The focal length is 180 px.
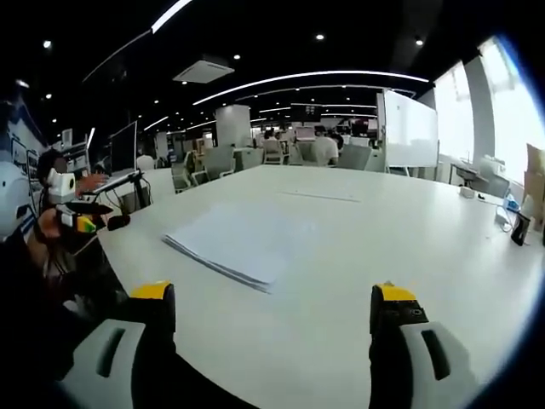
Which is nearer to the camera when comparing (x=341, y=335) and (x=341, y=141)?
(x=341, y=335)

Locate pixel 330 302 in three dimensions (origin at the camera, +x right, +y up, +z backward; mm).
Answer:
(77, -125, -205)

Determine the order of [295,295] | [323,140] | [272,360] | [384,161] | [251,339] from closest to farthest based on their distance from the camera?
[272,360]
[251,339]
[295,295]
[384,161]
[323,140]

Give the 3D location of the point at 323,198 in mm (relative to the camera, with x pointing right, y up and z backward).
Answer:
(167, 28, -580)

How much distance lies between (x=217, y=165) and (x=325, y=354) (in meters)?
2.768

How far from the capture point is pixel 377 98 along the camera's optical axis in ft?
13.280

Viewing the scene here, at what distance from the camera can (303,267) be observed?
0.277 meters

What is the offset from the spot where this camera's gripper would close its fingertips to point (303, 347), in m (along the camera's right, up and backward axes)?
(0.022, -0.095, -0.020)

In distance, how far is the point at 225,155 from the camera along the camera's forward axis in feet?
8.417

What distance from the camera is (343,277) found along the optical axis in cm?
24.6

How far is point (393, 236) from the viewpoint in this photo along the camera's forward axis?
32.8 cm

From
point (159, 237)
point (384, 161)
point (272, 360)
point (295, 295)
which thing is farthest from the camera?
point (384, 161)

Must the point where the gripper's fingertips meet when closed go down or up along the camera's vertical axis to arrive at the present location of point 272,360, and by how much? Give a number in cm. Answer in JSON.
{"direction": "down", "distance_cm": 10.2}

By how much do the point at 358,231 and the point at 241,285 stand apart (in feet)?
0.899

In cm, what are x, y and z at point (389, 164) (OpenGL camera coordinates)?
(86.1, 31.3, -109.5)

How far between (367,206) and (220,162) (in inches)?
97.09

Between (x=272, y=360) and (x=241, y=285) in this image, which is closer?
(x=272, y=360)

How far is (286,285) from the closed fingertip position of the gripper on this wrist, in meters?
0.131

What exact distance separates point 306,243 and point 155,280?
11.56 inches

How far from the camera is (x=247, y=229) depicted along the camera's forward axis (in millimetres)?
408

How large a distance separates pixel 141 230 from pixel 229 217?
0.277 meters

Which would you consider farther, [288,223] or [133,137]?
[133,137]

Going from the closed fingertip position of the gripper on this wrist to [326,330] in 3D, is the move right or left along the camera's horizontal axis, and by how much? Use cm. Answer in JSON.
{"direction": "right", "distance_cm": 5.1}

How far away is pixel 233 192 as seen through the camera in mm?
716

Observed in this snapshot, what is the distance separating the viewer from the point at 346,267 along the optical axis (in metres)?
0.264

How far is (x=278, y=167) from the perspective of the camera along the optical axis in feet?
3.948

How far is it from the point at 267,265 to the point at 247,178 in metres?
0.721
